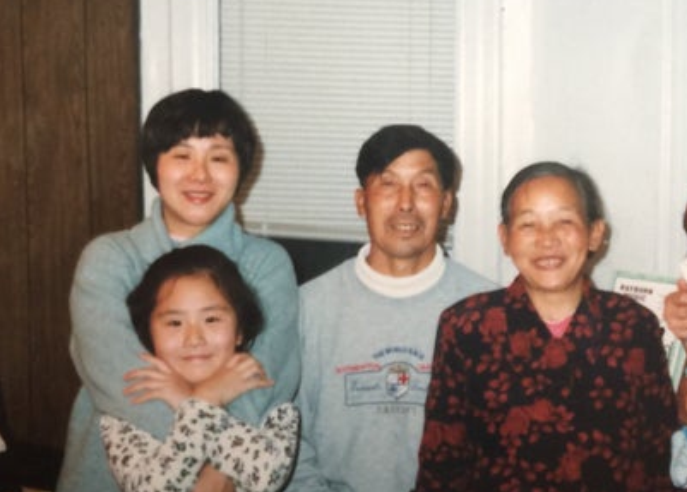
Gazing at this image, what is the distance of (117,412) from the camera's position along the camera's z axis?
181cm

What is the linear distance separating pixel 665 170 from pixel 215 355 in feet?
4.68

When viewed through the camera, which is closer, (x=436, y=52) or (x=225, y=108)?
(x=225, y=108)

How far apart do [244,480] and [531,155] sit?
1.37 m

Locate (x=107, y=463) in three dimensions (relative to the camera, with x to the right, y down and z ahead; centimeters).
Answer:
(-52, 48, 197)

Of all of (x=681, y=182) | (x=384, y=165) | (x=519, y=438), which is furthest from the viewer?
(x=681, y=182)

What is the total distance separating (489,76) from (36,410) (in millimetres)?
1674

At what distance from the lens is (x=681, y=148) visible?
2477 mm

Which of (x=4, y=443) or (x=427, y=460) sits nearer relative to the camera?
(x=427, y=460)

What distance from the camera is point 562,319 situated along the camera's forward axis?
1.74 metres

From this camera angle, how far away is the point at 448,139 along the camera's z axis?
2709mm

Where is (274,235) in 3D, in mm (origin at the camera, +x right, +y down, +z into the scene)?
(-219, -33, 2840)

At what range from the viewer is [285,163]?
9.15 feet

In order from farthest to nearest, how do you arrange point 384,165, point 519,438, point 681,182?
point 681,182 → point 384,165 → point 519,438

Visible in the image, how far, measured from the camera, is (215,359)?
71.0 inches

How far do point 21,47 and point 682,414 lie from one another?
1.98 m

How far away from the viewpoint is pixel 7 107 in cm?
250

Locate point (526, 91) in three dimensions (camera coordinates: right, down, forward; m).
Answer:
(0.54, -0.46, 2.62)

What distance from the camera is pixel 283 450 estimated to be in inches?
71.1

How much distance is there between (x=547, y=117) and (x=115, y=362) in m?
1.46

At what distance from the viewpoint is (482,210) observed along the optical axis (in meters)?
2.67

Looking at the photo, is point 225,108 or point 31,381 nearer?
point 225,108

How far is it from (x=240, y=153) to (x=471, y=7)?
1032 millimetres
